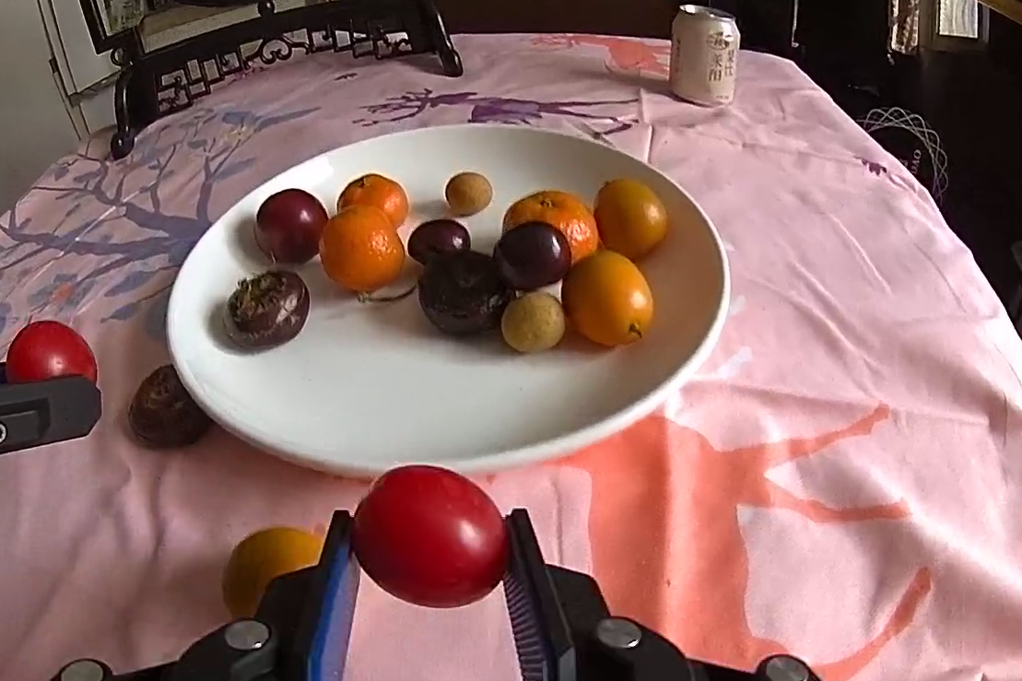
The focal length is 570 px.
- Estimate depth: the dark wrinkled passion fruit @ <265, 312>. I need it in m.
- approximately 0.235 meters
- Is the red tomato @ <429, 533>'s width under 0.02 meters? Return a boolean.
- false
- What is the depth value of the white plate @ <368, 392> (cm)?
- approximately 22.7 centimeters
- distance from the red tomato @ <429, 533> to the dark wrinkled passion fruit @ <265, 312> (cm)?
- approximately 16.1 centimeters
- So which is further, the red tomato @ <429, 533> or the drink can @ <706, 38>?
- the drink can
